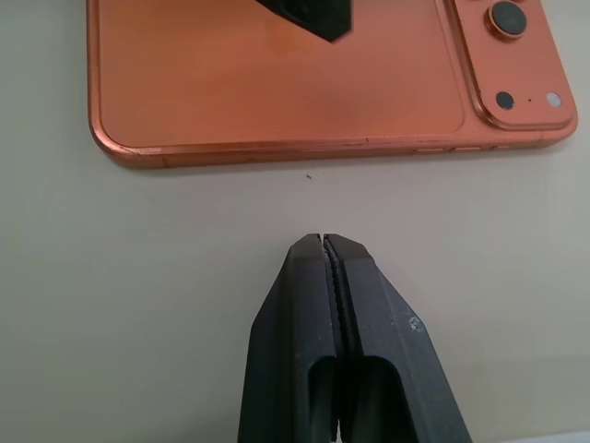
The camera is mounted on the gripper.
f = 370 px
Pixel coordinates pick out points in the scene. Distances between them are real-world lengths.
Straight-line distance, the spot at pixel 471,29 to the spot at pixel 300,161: 8.2 cm.
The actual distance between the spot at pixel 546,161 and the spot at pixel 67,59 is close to 16.5 cm.
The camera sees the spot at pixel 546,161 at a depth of 13.3 cm.
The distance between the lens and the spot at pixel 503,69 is 12.9 cm.
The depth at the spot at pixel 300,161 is 11.4 cm.
